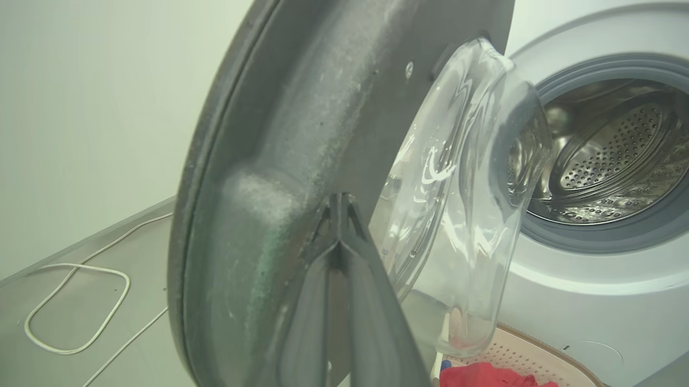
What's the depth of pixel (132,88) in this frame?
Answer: About 65.5 cm from the camera.
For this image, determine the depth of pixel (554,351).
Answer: It's about 47.7 cm away.
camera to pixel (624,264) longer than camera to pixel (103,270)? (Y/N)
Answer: N
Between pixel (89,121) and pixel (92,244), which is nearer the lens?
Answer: Pixel (89,121) is nearer.
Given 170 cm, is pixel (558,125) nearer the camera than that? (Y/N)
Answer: Y
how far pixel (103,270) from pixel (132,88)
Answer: Estimated: 51.5 cm.
